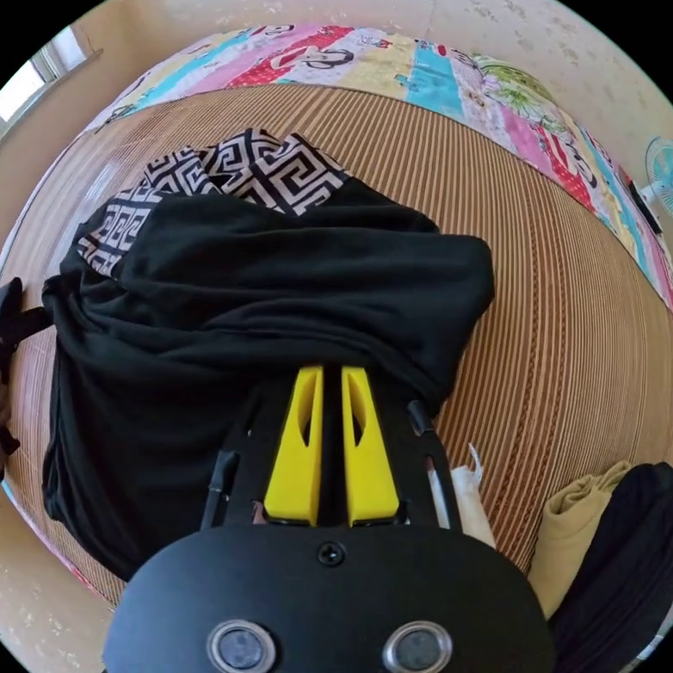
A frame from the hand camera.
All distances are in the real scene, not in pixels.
The distance of point (527,261) from point (510,448) is about ten inches.
Point (456,210) has a depth from the camera of eleven inches.
distance from point (423,205) to point (479,454) is roughly twelve inches
Point (467,398) lies at roughly nine inches from the camera.
Point (513,543) is at a depth of seven inches.
Point (479,454) appears at a camera distance of nine inches.
